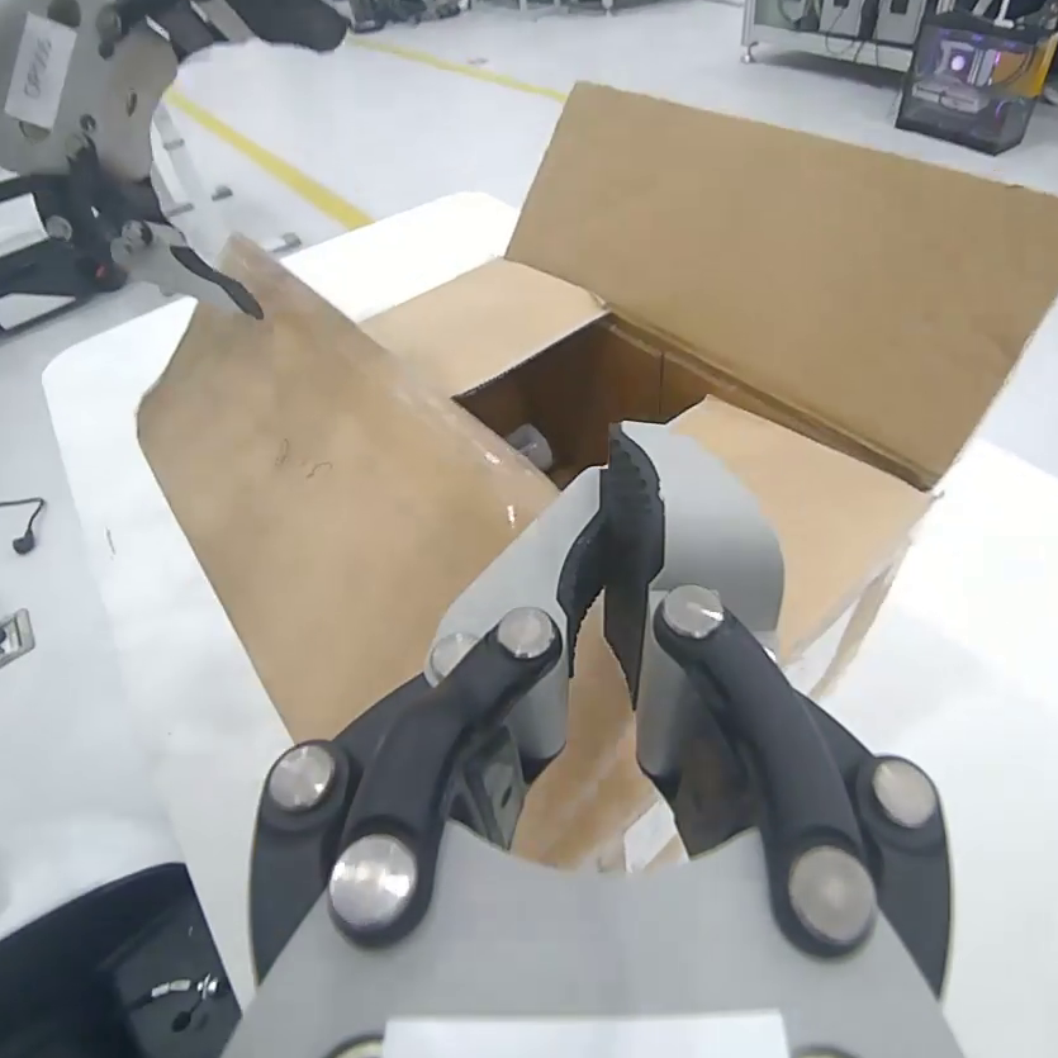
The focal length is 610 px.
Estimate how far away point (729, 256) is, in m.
0.307
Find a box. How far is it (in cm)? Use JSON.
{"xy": [826, 312], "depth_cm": 27.4}
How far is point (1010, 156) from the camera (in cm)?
231.8
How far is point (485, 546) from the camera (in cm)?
18.2
